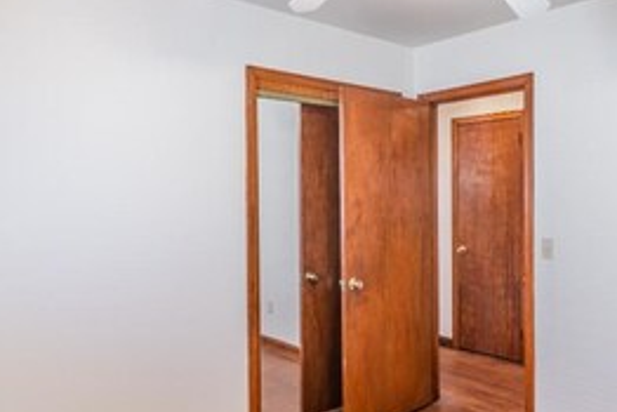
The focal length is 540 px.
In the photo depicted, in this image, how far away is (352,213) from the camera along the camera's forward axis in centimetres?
308

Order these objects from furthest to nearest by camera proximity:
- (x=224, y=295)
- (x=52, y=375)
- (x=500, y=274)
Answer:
(x=500, y=274) → (x=224, y=295) → (x=52, y=375)

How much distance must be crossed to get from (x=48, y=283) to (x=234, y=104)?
1.14 meters

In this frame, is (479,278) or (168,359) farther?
(479,278)

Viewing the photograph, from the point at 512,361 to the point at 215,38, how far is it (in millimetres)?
3310

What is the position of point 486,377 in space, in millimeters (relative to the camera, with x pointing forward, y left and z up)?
(3903, -1386, -1315)

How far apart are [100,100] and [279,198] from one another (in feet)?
7.61

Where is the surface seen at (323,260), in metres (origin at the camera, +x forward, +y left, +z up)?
(3.50, -0.15, -0.35)

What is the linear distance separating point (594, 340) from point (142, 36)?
2.63 m

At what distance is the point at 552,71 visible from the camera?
273 centimetres

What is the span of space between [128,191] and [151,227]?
0.19 m

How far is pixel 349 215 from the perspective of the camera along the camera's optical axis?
10.1 feet

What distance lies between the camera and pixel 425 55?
140 inches

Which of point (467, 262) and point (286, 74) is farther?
point (467, 262)

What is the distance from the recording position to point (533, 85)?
2827mm

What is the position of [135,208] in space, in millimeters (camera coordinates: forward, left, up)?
(2605, 720, -13)

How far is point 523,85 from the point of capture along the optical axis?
287 centimetres

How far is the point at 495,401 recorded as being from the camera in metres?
3.44

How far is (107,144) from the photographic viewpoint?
254 cm

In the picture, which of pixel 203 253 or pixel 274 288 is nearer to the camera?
pixel 203 253

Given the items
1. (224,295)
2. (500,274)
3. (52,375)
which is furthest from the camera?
(500,274)

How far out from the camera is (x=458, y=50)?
3.31 m

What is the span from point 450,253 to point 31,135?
341 cm
